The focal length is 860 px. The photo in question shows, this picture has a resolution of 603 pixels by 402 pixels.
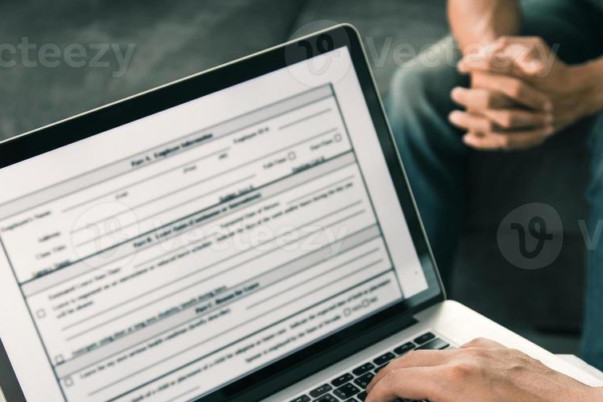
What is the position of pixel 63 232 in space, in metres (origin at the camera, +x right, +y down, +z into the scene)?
(-0.20, 0.03, 0.74)

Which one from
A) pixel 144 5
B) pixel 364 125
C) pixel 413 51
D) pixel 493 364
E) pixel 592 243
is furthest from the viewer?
pixel 144 5

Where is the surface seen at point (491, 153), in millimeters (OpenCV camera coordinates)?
(311, -78, 1390)

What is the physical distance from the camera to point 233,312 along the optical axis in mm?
802

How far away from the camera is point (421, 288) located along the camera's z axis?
2.90 feet

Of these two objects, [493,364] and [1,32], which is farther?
[1,32]

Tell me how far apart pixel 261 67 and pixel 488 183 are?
27.5 inches

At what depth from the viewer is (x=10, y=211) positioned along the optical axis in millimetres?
719

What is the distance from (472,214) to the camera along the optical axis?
4.74 feet

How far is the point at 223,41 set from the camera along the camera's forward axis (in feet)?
5.37

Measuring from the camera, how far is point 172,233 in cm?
77

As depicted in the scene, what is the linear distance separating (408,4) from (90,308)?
3.68 feet

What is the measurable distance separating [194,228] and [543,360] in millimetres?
349

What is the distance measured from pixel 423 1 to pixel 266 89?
0.96m

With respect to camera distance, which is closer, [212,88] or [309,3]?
[212,88]

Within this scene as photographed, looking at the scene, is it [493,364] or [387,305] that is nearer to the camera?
[493,364]

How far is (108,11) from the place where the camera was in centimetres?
178

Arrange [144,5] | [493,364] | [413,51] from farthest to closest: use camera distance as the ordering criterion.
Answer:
[144,5] > [413,51] > [493,364]

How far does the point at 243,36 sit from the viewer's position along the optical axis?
65.1 inches

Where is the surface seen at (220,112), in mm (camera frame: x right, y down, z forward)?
(-73, -80, 796)

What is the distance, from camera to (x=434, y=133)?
1357 millimetres

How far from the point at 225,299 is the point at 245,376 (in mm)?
75

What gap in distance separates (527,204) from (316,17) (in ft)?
1.92
